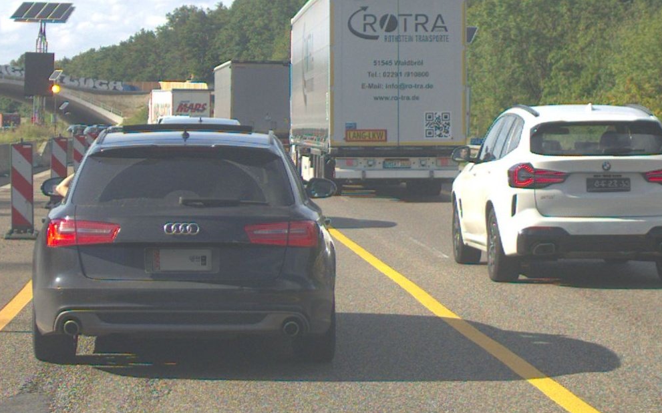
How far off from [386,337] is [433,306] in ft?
8.77

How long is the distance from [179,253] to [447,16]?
2956 cm

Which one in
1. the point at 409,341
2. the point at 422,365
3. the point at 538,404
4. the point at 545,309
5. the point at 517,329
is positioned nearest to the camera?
the point at 538,404

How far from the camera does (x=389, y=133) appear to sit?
42172mm

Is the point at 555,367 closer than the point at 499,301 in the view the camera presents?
Yes

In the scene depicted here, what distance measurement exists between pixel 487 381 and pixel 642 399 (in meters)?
1.22

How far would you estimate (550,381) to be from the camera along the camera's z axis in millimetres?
13481

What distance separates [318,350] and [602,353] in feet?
7.37

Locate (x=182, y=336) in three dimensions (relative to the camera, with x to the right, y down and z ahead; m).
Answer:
(-0.85, 0.74, 12.99)

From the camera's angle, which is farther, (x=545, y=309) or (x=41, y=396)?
(x=545, y=309)

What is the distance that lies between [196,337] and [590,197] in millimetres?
8165

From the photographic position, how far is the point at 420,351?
15214 millimetres

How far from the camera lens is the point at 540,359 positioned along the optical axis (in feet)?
48.1

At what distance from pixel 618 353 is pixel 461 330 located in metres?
1.87

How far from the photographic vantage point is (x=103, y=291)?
13.0m

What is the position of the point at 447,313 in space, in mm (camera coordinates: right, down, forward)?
(917, 842, 18180)

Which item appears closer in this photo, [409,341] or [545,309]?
[409,341]

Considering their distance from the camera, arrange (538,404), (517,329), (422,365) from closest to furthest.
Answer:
1. (538,404)
2. (422,365)
3. (517,329)

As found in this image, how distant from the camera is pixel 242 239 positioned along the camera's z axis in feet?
42.9

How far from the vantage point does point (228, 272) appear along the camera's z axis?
43.0 ft

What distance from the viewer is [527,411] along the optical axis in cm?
1217

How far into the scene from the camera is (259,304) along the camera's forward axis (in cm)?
1299

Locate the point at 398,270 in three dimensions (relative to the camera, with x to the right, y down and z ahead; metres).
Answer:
(0.68, 0.65, 23.40)
